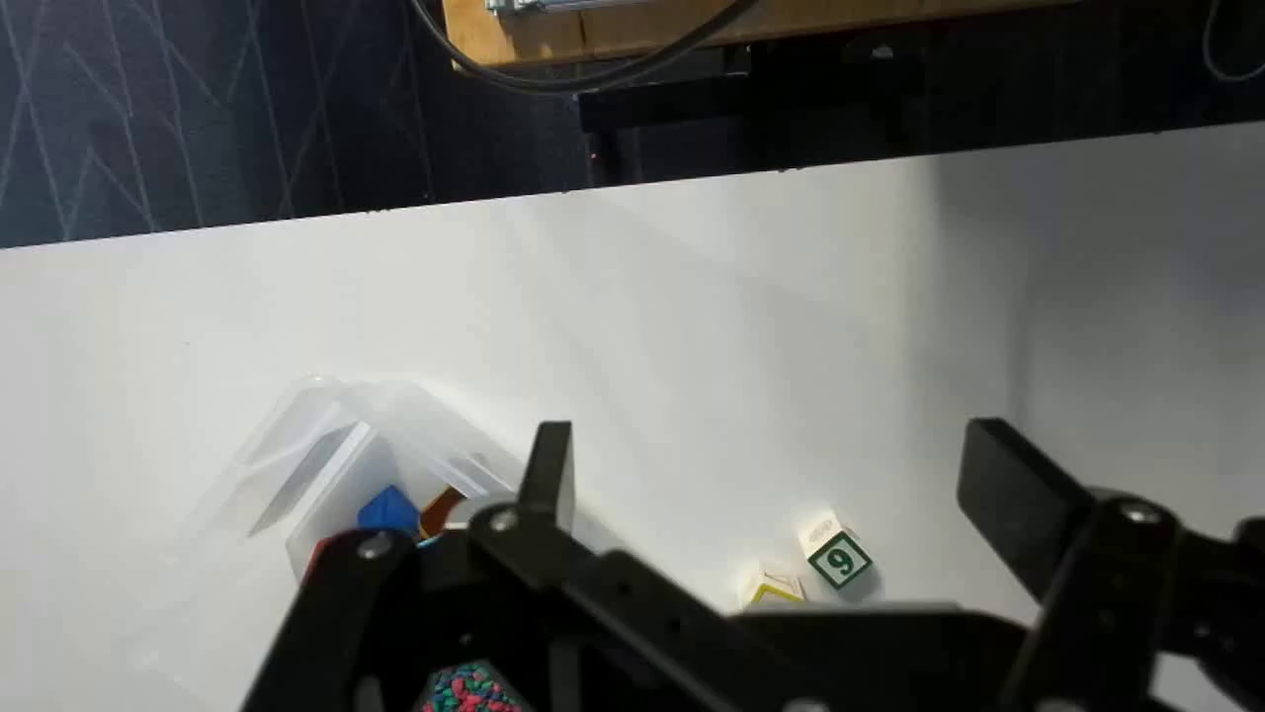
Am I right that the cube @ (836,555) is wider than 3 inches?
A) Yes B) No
B) No
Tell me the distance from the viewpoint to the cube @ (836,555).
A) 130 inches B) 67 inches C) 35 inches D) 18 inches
D) 18 inches
